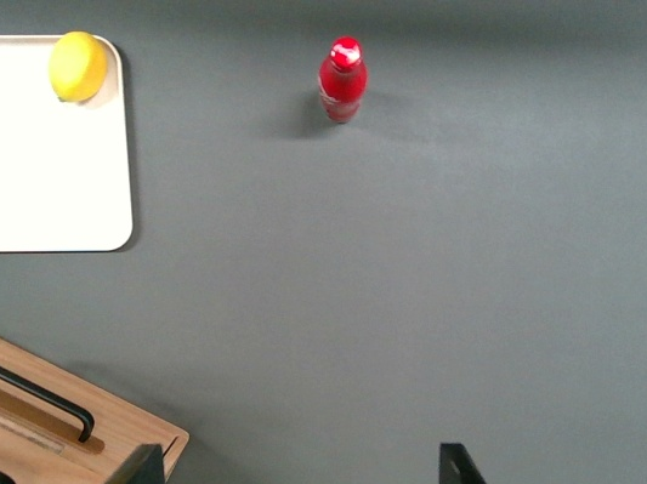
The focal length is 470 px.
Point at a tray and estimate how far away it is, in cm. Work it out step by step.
Location: (30, 172)
Endpoints: (32, 36), (32, 250)
Apparent size = 250 − 36 = 214 px
True size ≈ 26.6 cm
Depth = focal length × true size ÷ apparent size = 470 × 26.6 ÷ 214 = 58.4 cm
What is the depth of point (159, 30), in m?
0.577
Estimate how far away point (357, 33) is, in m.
0.582
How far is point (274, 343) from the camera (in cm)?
63.1
